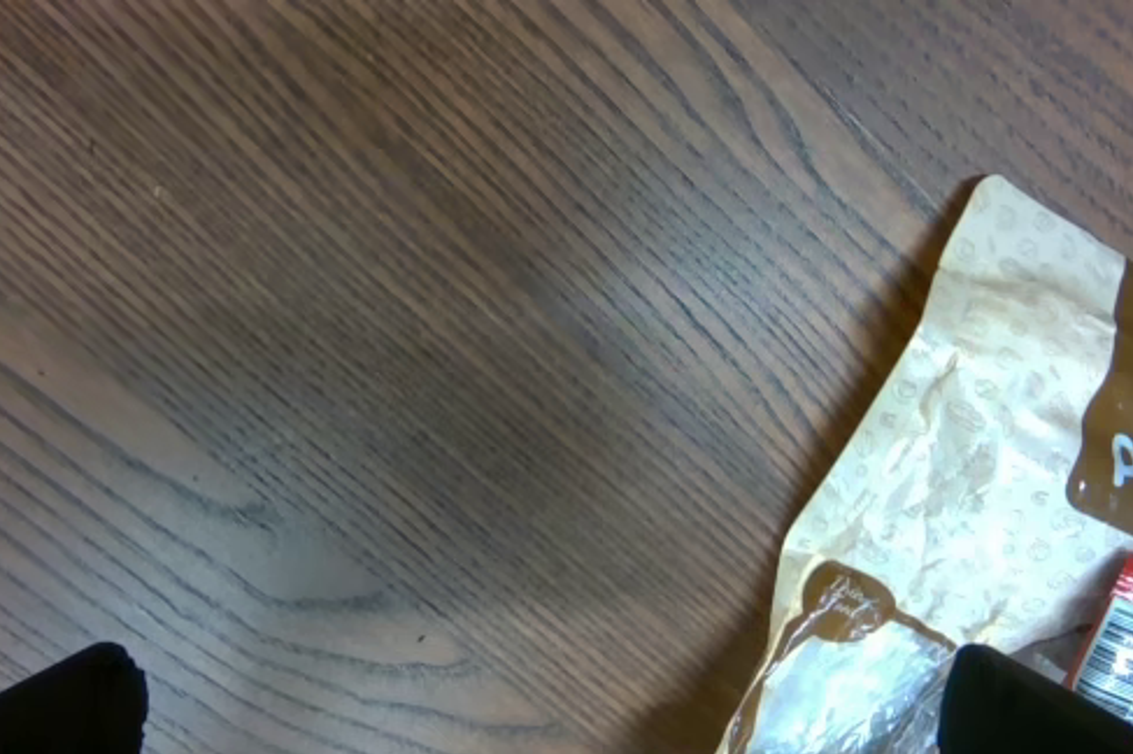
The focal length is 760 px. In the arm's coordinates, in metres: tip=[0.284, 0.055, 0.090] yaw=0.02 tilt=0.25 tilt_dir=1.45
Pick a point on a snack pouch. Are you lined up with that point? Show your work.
Snack pouch: at (1057, 450)
Going straight down, the gripper lands at: (511, 472)
Error right in the image ~ 0.122 m
Error up in the image ~ 0.014 m
Image right, in the arm's axes = (cos(yaw), sin(yaw)) = (cos(0.02), sin(0.02)) = (1.000, 0.020)
Image up, in the arm's axes = (-sin(yaw), cos(yaw)) = (-0.020, 1.000)
Move = error right * image right + error up * image up = 0.122 * (1.000, 0.020) + 0.014 * (-0.020, 1.000) = (0.122, 0.016) m
New position = tip + move = (0.284, 0.055) + (0.122, 0.016) = (0.406, 0.071) m
Length of the move = sqrt(0.122**2 + 0.016**2) = 0.123 m
Lined up (within 0.02 m)? 0.123 >= 0.02, so no
